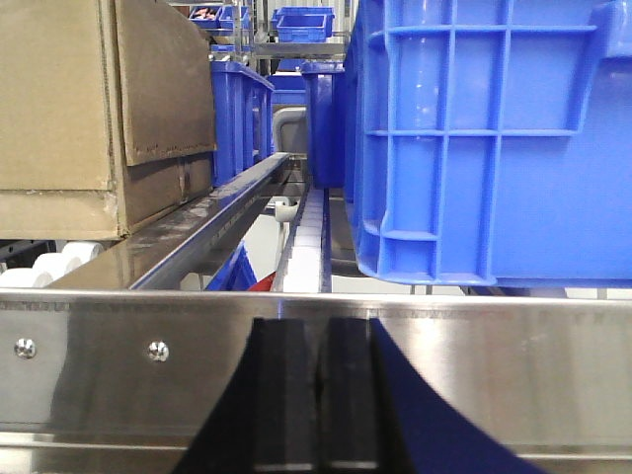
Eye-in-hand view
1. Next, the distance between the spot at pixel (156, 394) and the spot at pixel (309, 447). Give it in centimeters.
~16.0 centimetres
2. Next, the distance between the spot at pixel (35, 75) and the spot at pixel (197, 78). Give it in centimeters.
~20.9 centimetres
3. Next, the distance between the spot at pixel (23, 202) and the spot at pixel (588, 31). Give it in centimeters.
~36.8 centimetres
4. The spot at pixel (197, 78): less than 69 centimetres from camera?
yes
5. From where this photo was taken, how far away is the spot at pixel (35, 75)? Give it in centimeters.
~34.8 centimetres
